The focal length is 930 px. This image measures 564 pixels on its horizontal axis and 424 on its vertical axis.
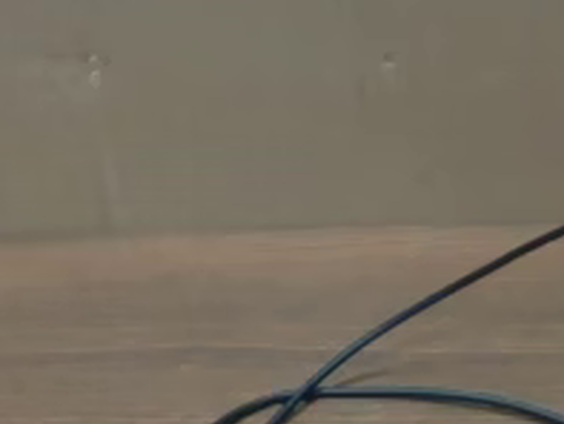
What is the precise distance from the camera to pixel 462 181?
0.624m

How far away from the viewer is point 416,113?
610mm

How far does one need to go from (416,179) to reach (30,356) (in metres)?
0.276

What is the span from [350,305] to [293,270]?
59 mm

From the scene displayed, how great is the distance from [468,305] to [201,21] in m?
0.247

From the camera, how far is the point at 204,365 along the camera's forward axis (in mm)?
486

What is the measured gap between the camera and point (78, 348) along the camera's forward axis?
1.680ft

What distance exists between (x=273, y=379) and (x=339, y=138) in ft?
0.682

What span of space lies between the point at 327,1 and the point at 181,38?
0.319 feet

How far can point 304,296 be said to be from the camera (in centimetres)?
54.7

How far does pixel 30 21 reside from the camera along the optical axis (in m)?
0.613

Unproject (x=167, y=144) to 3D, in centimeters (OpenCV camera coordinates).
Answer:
(-7.7, -4.5, 63.5)

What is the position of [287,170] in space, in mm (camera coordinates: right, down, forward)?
(4, -28, 633)

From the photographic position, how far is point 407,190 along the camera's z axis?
2.067ft

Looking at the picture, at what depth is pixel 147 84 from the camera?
2.037 feet

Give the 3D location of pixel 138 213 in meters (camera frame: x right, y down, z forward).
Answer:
(-0.100, 0.001, 0.656)

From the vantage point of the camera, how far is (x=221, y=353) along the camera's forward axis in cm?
49.4

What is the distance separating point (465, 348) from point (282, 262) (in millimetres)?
153
